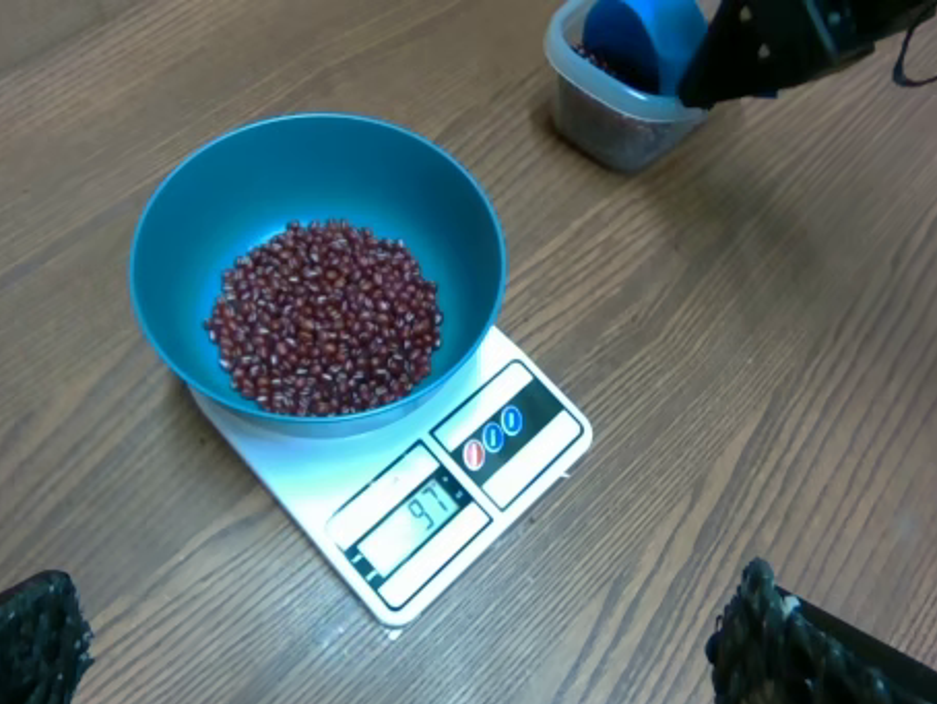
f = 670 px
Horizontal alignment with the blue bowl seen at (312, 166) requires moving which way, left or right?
Left for the blue bowl seen at (312, 166).
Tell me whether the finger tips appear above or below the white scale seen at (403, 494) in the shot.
The finger tips appear below the white scale seen at (403, 494) in the shot.
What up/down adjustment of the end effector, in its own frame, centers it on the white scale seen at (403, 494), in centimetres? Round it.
It's 13 cm down.
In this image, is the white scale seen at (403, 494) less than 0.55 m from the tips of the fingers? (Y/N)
Y
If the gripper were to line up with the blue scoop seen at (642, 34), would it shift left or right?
right
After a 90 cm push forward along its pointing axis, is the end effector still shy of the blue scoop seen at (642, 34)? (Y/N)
N
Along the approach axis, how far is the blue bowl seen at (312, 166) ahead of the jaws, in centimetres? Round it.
30 cm along the approach axis.
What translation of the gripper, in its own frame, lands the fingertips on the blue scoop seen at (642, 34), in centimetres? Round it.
It's 14 cm right, 8 cm up and 38 cm forward in the gripper's frame.
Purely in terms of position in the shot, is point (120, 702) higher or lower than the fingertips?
In the shot, point (120, 702) appears lower than the fingertips.
